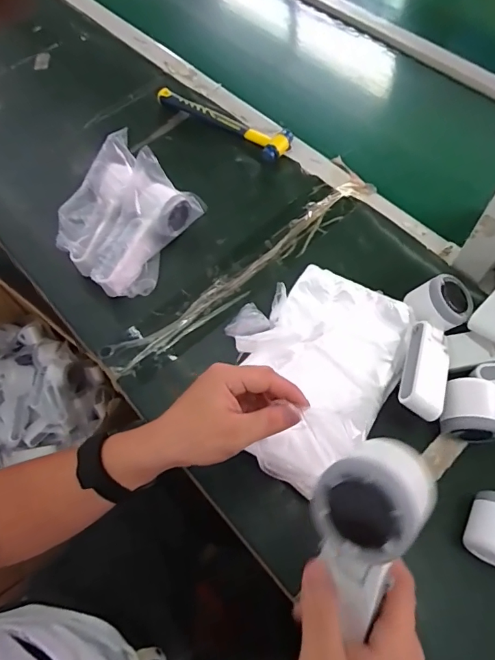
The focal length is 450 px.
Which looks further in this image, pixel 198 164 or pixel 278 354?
pixel 198 164

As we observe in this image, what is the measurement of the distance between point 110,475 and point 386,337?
306 mm

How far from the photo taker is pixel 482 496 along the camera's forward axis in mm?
424

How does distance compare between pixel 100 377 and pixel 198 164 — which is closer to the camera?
pixel 198 164

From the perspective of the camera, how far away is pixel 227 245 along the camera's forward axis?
62.5 cm

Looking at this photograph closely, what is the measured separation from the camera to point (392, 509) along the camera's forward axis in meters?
0.244

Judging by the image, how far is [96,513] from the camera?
413mm

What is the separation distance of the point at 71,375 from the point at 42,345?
104mm

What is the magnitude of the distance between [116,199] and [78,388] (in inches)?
19.44

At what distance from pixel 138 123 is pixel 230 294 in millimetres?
380

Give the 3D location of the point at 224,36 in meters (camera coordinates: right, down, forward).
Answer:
(-0.072, -0.911, 1.402)

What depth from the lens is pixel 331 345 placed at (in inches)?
18.86

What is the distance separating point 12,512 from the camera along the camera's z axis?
1.355ft

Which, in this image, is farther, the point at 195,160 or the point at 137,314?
the point at 195,160

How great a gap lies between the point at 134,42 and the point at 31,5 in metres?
0.293

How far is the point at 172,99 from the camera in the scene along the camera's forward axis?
29.09 inches

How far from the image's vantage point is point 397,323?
19.53 inches

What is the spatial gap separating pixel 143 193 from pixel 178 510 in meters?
0.527

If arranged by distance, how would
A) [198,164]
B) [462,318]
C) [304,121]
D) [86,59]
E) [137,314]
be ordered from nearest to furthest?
[462,318] → [137,314] → [198,164] → [86,59] → [304,121]

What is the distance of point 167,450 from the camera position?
355mm

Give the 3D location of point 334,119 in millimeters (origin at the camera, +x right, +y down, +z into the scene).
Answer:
(310, -751, 1614)

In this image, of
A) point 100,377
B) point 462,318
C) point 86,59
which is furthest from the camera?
point 100,377

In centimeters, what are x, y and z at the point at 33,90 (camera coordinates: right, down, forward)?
(-39.3, -44.0, 83.0)
